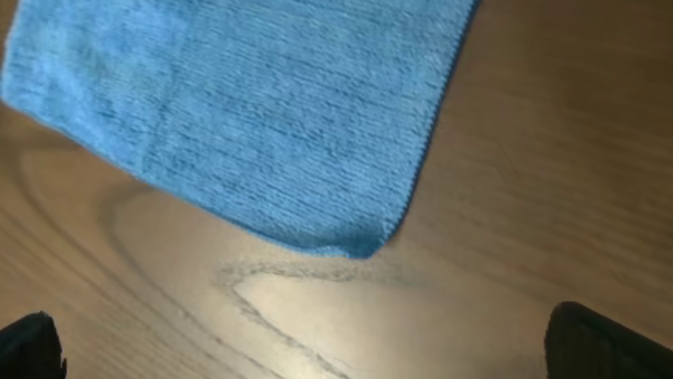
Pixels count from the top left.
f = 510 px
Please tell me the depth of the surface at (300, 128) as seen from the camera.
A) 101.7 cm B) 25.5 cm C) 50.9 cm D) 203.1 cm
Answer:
B
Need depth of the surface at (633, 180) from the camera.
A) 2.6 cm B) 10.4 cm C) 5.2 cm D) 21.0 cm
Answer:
D
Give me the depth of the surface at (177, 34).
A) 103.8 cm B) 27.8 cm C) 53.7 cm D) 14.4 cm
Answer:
B
